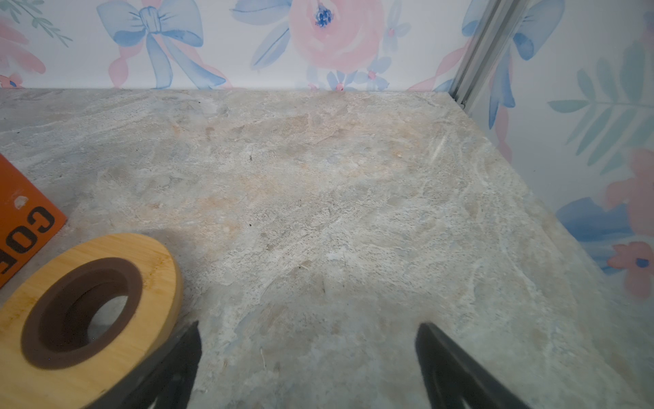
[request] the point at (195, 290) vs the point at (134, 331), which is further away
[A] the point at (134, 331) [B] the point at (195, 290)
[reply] [B] the point at (195, 290)
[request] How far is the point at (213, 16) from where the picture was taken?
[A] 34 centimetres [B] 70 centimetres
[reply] [A] 34 centimetres
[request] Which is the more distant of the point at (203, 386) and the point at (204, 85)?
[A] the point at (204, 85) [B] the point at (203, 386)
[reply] [A] the point at (204, 85)
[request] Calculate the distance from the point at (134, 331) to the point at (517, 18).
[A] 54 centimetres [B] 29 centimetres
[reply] [A] 54 centimetres
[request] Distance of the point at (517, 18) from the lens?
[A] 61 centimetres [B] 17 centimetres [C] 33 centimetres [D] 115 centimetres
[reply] [C] 33 centimetres
